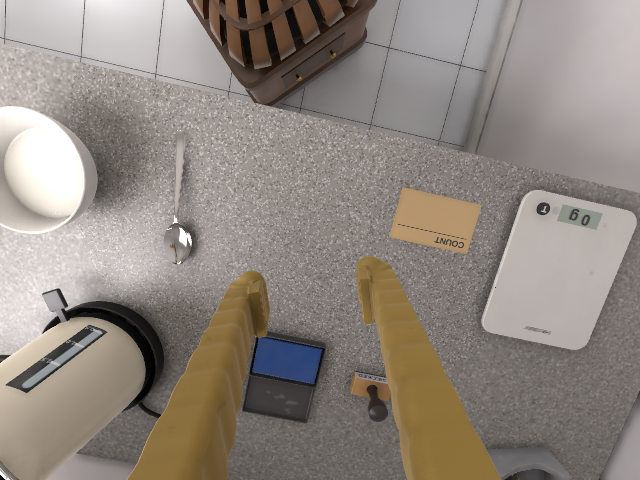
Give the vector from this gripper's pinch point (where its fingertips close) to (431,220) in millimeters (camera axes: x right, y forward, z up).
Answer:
(170, 202, 68)

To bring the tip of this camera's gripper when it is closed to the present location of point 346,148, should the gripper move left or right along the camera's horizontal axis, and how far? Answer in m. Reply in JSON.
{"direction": "right", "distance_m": 0.043}

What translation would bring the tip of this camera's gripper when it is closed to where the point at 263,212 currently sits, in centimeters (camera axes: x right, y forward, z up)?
(-7.7, 20.1, 8.0)

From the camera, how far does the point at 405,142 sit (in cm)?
41.4

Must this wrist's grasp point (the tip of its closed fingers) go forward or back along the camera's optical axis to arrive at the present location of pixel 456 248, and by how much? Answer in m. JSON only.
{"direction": "forward", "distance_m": 0.210}

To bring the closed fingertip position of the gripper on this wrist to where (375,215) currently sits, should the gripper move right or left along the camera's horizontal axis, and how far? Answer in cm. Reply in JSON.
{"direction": "right", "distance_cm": 8.7}

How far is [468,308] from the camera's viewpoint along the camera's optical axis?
0.459 metres

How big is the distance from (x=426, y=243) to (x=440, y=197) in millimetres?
70

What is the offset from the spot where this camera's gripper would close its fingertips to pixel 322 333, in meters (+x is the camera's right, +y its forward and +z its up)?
(0.010, 0.235, -0.109)

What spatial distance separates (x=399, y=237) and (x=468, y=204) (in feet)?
0.360

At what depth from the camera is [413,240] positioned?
17.23 inches

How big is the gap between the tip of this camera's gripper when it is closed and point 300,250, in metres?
0.214

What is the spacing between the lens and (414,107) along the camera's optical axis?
126.1 centimetres

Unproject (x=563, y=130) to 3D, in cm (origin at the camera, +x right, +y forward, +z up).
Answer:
(64.2, 77.6, 28.9)

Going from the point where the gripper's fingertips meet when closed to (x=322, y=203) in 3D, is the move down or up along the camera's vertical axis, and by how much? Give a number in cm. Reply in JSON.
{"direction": "up", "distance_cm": 9.3}

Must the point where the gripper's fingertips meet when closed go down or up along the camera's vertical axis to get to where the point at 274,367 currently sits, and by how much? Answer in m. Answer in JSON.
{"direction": "down", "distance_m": 0.160}

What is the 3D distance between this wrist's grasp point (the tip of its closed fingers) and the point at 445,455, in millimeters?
167

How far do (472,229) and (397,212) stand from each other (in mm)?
115

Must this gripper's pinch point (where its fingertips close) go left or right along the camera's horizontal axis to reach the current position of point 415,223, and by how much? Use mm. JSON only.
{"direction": "right", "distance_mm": 146}

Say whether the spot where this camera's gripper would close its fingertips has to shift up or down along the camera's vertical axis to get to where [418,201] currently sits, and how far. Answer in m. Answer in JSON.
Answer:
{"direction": "up", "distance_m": 0.095}
